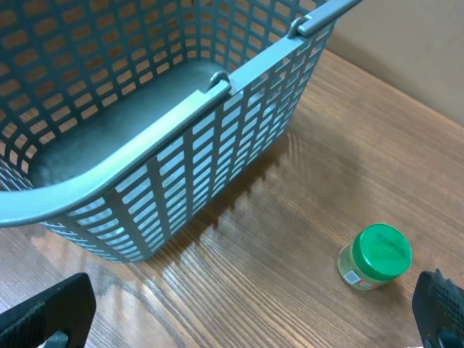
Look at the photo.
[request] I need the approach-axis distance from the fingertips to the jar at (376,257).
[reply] Approx. 0.225 m
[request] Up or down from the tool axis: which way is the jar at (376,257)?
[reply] Down
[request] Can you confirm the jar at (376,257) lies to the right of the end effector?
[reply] Yes
